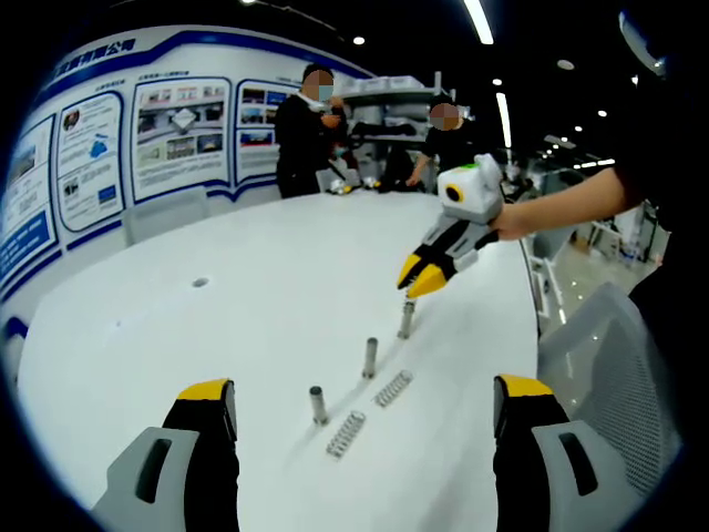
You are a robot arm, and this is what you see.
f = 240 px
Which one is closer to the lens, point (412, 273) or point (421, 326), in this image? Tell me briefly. Point (412, 273).
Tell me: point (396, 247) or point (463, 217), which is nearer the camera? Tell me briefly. Going with point (463, 217).
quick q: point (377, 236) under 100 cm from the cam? yes
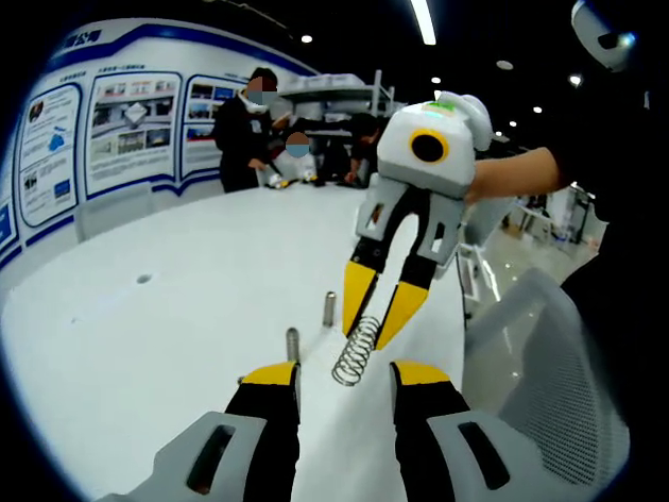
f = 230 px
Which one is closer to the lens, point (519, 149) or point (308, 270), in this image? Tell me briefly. Point (308, 270).
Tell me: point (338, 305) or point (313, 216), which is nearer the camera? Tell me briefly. Going with point (338, 305).
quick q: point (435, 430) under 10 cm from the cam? yes
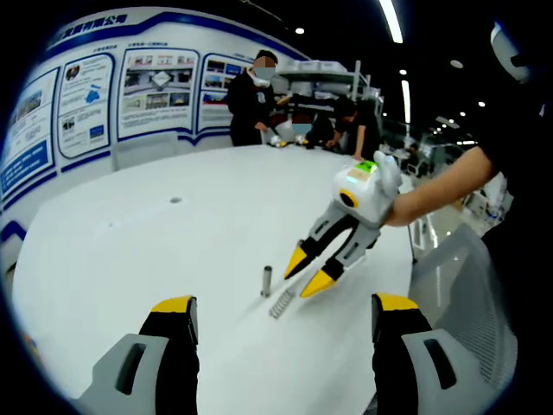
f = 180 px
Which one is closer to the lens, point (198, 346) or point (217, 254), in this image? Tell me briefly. Point (198, 346).
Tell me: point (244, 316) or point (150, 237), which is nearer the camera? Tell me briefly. Going with point (244, 316).
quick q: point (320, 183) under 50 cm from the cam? no
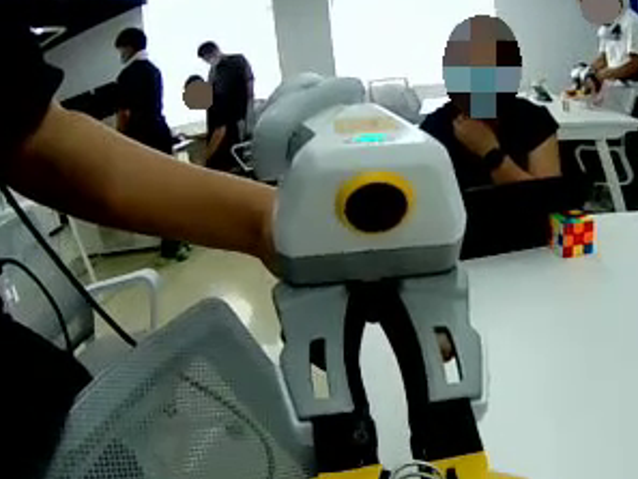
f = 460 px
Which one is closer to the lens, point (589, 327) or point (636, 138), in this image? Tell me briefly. Point (589, 327).
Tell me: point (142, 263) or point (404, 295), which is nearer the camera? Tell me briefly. Going with point (404, 295).
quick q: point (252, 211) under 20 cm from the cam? no
